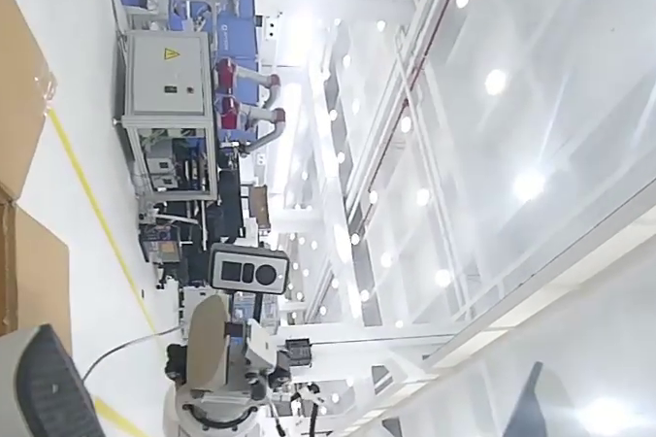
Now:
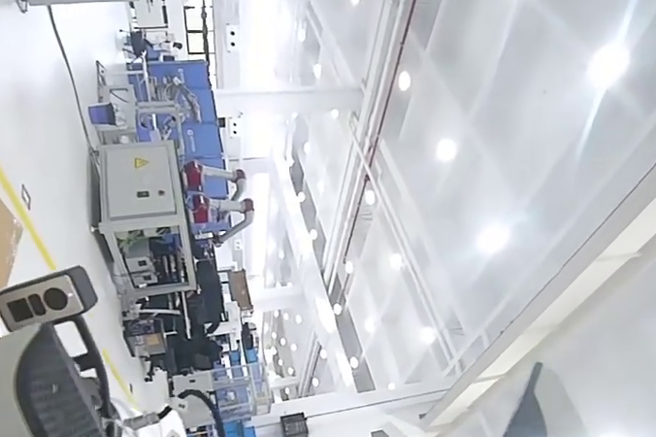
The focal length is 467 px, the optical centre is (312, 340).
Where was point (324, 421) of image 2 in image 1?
[327, 350]
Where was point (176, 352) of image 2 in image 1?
[189, 262]
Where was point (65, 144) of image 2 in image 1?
[92, 23]
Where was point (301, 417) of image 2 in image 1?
[306, 342]
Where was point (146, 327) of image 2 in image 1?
[162, 233]
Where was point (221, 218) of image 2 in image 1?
[250, 127]
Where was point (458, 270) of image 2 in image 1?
[486, 214]
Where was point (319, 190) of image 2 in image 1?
[353, 110]
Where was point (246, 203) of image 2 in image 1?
[278, 113]
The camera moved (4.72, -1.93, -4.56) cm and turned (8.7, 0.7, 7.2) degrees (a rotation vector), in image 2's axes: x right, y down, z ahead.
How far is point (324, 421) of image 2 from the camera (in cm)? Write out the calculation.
In image 1: (327, 350)
Lens distortion: small
Without the rotation = (327, 350) rotated by (-8.7, -0.7, -7.2) degrees = (327, 420)
Shift in x = 327 - 324 = 3 px, too small to triangulate
Depth by eye ≈ 724.6 cm
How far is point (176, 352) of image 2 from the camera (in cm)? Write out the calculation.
In image 1: (189, 262)
Lens distortion: small
Without the rotation = (189, 262) rotated by (-8.7, -0.7, -7.2) degrees = (180, 349)
Shift in x = 180 - 176 = 4 px, too small to triangulate
Depth by eye ≈ 613.6 cm
